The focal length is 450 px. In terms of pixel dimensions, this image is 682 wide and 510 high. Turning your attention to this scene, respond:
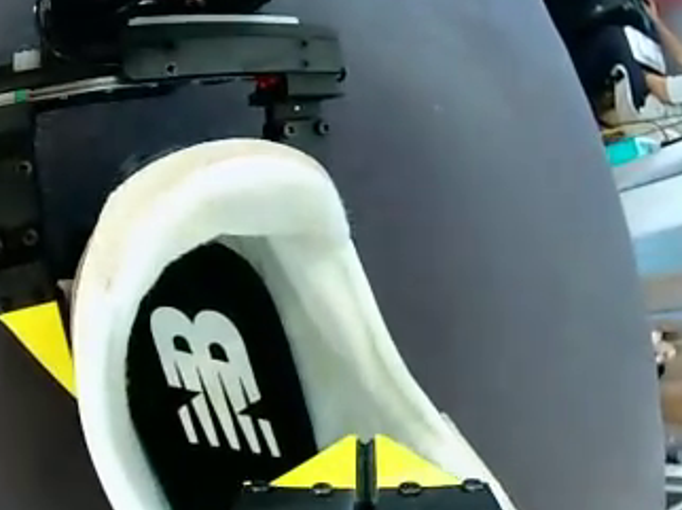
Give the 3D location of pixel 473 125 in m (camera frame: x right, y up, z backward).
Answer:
(0.090, 0.089, -0.289)

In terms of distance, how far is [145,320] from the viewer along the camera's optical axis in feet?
0.424

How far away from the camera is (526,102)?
334 mm

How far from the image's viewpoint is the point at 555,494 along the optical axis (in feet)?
0.872

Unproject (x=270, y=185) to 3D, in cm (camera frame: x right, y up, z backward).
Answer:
(-1.2, 1.2, -7.7)

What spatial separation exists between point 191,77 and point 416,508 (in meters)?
0.126

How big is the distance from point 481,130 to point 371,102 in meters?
0.093

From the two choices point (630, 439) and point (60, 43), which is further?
point (630, 439)

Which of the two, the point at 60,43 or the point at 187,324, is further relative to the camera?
the point at 187,324

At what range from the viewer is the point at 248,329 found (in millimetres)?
147

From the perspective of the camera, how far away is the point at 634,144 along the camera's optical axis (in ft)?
3.077

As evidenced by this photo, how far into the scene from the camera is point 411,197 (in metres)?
0.247

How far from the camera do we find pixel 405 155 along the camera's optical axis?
0.825 feet

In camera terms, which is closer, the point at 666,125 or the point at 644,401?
the point at 644,401

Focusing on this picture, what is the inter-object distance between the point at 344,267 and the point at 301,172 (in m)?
0.038

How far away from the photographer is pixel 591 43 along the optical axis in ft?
4.892

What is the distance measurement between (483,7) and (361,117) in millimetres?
207
